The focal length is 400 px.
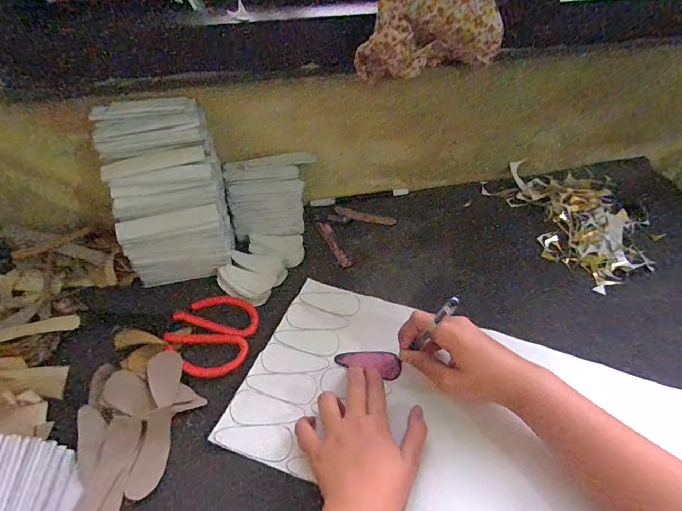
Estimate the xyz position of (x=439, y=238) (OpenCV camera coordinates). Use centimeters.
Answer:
(13.3, -2.3, 54.1)

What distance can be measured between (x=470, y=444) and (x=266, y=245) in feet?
1.076

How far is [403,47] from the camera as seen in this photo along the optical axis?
40.3 cm

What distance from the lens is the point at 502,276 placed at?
526 millimetres

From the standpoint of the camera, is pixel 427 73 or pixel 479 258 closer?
pixel 427 73

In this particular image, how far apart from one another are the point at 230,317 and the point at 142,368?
0.099m

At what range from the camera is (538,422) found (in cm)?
35.2

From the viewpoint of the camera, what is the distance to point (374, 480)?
32.2 centimetres

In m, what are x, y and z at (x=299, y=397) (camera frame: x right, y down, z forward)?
(-0.042, 0.144, 0.406)

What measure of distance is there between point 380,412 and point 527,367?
14.1 centimetres

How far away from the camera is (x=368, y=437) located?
343 millimetres

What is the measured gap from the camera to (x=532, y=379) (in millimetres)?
363

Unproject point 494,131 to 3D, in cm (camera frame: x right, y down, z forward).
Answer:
(21.8, -17.6, 56.8)

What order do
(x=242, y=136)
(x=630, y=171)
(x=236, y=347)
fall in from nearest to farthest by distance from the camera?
(x=236, y=347)
(x=242, y=136)
(x=630, y=171)

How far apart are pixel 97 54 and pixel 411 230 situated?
417 millimetres

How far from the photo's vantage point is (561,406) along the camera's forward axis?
35.1 cm

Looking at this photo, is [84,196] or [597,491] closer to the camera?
[597,491]

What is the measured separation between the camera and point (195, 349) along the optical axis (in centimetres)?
43.0

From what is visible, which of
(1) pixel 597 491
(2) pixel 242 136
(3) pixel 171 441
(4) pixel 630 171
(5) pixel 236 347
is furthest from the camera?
(4) pixel 630 171

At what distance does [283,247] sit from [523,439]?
1.109 ft

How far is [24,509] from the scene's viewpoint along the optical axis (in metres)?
0.317

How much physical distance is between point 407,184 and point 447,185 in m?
0.065

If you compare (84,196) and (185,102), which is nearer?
(185,102)
